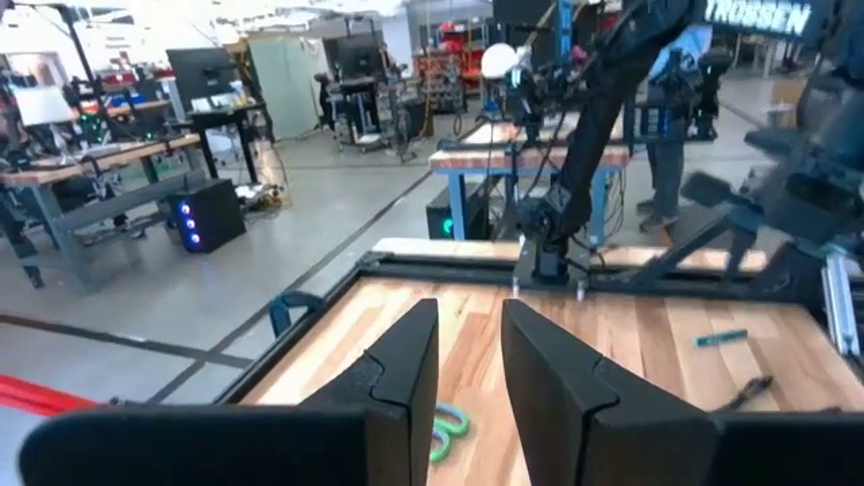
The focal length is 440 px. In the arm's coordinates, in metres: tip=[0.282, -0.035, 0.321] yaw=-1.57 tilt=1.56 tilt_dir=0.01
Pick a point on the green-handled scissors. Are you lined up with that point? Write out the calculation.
Green-handled scissors: at (446, 429)
Spot straight below the gripper: below the image
Offset right in the image ≈ -0.026 m
Offset up in the image ≈ 0.296 m
Image right, in the arm's axes = (cos(yaw), sin(yaw)) = (cos(-1.57), sin(-1.57)) = (0.001, -1.000)
Image up, in the arm's axes = (-sin(yaw), cos(yaw)) = (1.000, 0.001)
Move = offset right · image right + offset up · image up = -0.026 · (0.001, -1.000) + 0.296 · (1.000, 0.001) = (0.296, 0.026) m
Target = tip + move = (0.282, -0.035) + (0.296, 0.026) = (0.578, -0.009) m
Length of the move = √(0.296² + 0.026²) = 0.297 m
Lined up (within 0.02 m)? 0.297 ≥ 0.02, so no
